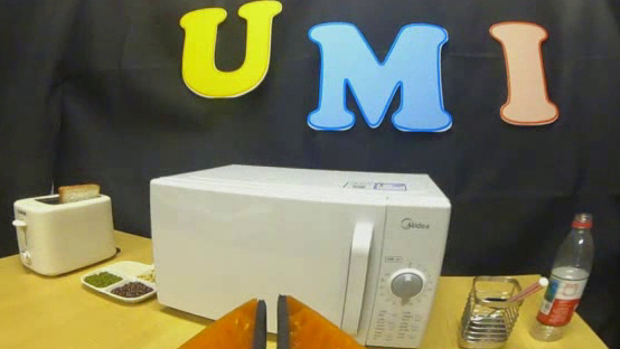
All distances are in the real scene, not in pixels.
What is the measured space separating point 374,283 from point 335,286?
1.89 inches

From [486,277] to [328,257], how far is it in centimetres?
25.7

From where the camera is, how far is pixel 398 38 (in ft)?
2.656

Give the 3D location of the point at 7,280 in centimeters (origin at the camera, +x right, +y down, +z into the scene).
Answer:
(-61.4, 26.7, 53.6)

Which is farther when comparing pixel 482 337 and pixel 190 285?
pixel 190 285

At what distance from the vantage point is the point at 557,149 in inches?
28.57

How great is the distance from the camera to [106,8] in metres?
0.977

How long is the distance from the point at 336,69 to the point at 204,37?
1.285ft

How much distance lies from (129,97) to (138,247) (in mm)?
501

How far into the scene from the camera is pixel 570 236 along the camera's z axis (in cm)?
39.7

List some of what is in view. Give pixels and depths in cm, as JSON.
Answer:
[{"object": "long upright handle", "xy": [356, 277], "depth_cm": 39.9}]

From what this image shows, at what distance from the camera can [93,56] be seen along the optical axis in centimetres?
97.9

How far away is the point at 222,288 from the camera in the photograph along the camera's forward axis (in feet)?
1.538

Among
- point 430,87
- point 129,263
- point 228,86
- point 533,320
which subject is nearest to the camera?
point 533,320

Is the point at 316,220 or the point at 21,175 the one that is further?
the point at 21,175

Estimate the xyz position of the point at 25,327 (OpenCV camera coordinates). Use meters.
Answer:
(-0.424, 0.280, 0.386)

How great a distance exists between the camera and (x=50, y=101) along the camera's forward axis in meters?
0.939

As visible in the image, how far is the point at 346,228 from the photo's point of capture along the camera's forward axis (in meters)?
0.409
